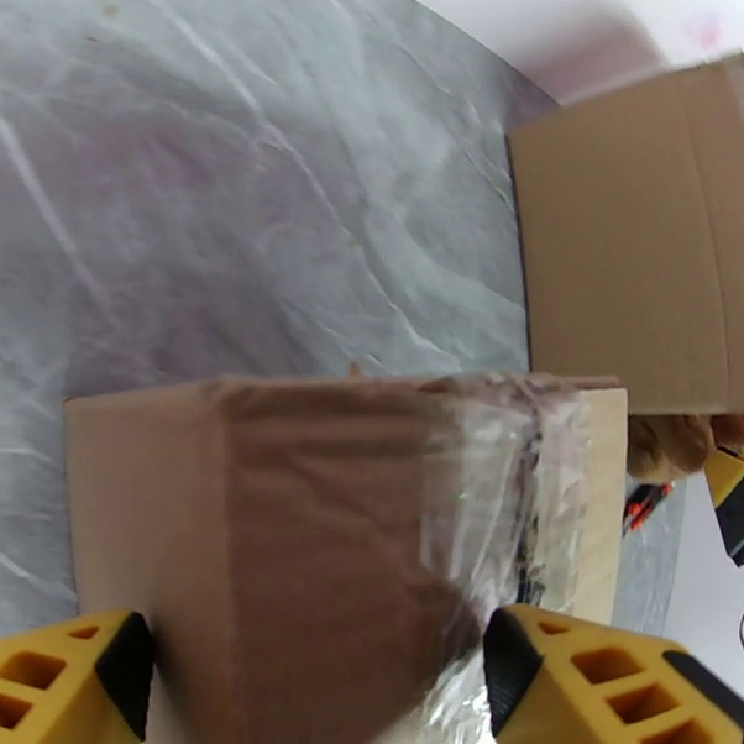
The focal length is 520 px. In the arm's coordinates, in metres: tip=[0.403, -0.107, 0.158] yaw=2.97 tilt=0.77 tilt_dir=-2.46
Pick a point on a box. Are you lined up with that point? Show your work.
Box: at (666, 272)
Spot straight below the gripper: (335, 635)
Error right in the image ~ 0.273 m
Error up in the image ~ 0.129 m
Image right, in the arm's axes = (cos(yaw), sin(yaw)) = (cos(2.97), sin(2.97)) = (-0.985, 0.171)
Image up, in the arm's axes = (-sin(yaw), cos(yaw)) = (-0.171, -0.985)
Move = error right * image right + error up * image up = 0.273 * (-0.985, 0.171) + 0.129 * (-0.171, -0.985) = (-0.291, -0.080) m
Target = tip + move = (0.403, -0.107) + (-0.291, -0.080) = (0.112, -0.187) m
Distance to move = sqrt((-0.291)**2 + (-0.080)**2) = 0.302 m
Lined up (within 0.02 m)? 0.302 >= 0.02, so no
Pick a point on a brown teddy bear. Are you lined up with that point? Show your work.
Brown teddy bear: at (669, 448)
Spot straight below the gripper: (335, 635)
Error right in the image ~ 0.407 m
Error up in the image ~ 0.010 m
Image right, in the arm's axes = (cos(yaw), sin(yaw)) = (cos(2.97), sin(2.97)) = (-0.985, 0.171)
Image up, in the arm's axes = (-sin(yaw), cos(yaw)) = (-0.171, -0.985)
Move = error right * image right + error up * image up = 0.407 * (-0.985, 0.171) + 0.010 * (-0.171, -0.985) = (-0.403, 0.060) m
Target = tip + move = (0.403, -0.107) + (-0.403, 0.060) = (0.000, -0.047) m
Distance to move = sqrt((-0.403)**2 + 0.060**2) = 0.407 m
Lined up (within 0.02 m)? 0.407 >= 0.02, so no
